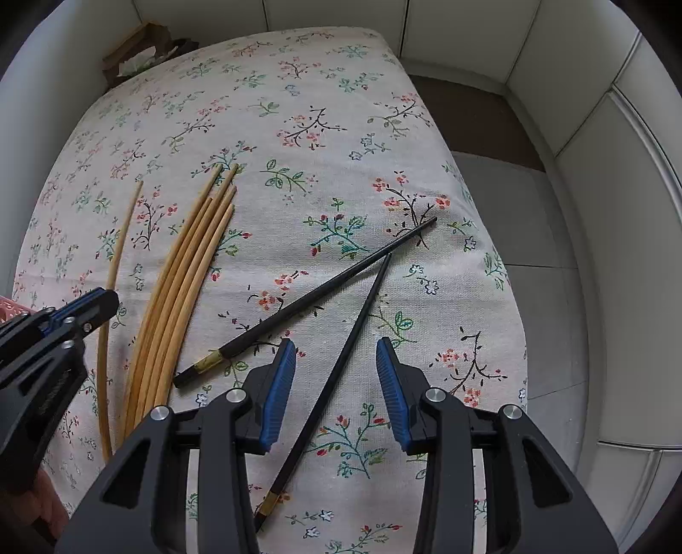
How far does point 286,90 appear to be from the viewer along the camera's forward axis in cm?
20.7

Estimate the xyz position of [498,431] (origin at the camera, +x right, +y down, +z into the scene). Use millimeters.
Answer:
(50, 47, 61)

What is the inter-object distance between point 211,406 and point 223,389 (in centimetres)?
8.0

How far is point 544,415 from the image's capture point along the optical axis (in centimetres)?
39.8

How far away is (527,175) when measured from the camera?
0.562 metres

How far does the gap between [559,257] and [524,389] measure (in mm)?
597

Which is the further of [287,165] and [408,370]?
[287,165]

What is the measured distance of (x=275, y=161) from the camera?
0.182 metres

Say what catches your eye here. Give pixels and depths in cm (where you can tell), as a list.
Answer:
- black chopstick [341,362]: 13.7 cm
- single chopstick [113,273]

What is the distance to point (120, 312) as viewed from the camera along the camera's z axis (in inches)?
5.96

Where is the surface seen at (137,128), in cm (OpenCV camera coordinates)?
(-24.4, -18.8, 20.8)

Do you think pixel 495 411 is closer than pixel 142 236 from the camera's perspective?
Yes

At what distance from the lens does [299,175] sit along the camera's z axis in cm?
17.7

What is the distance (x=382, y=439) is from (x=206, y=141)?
0.265 meters

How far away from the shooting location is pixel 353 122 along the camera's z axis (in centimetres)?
19.2

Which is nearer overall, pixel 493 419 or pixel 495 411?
pixel 493 419

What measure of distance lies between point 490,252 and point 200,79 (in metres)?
0.374

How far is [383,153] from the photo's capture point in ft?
0.596
